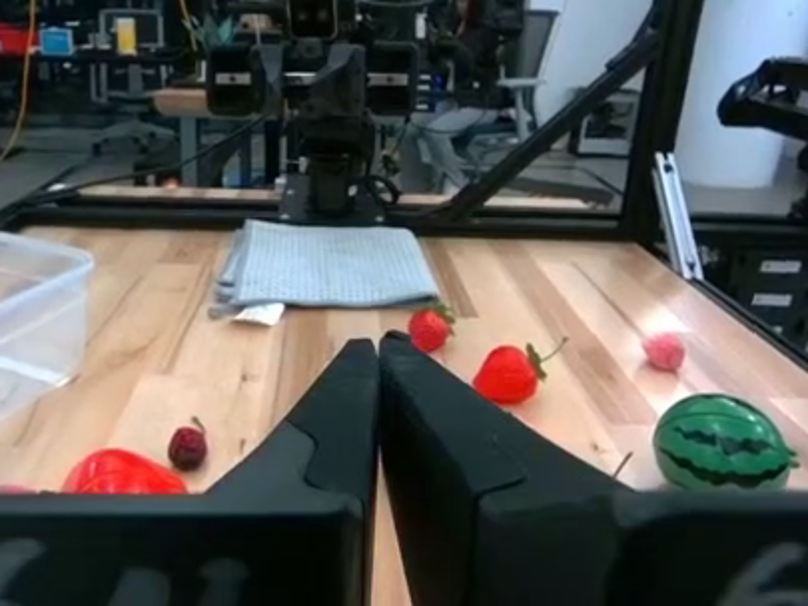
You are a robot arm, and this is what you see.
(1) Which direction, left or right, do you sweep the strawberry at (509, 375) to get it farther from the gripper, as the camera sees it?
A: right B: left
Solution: A
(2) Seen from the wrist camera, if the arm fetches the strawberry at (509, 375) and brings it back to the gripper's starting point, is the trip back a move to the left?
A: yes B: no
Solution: A
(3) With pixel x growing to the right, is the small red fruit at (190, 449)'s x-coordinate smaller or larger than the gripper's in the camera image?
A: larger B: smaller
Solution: B
